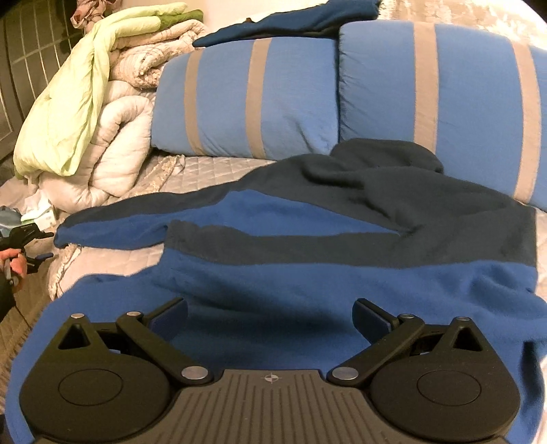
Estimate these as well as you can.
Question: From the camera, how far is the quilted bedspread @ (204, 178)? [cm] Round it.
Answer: 61 cm

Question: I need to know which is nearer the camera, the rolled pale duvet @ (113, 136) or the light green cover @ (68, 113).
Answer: the light green cover

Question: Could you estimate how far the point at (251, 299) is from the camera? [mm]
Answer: 249 mm

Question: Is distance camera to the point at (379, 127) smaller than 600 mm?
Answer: yes

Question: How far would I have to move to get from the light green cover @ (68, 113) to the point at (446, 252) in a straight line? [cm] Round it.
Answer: 81 cm

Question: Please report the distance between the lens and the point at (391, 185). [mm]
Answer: 339 mm

